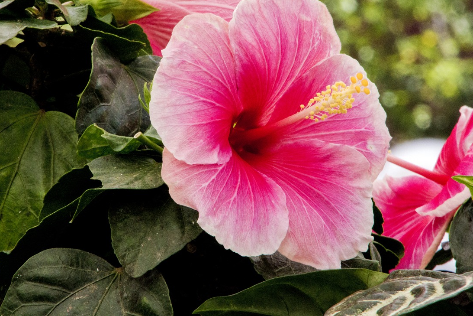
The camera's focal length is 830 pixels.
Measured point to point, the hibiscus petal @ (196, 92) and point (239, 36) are three centimetres apart.
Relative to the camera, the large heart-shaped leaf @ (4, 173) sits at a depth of thirty-eight centimetres.
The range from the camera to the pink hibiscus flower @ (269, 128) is thirty-eight centimetres.
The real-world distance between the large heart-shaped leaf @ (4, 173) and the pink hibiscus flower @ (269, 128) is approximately twelve centimetres.
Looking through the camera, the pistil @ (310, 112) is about thirty-seven centimetres away.
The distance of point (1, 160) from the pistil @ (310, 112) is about fourteen centimetres.
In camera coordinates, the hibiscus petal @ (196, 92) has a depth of thirty-four centimetres.
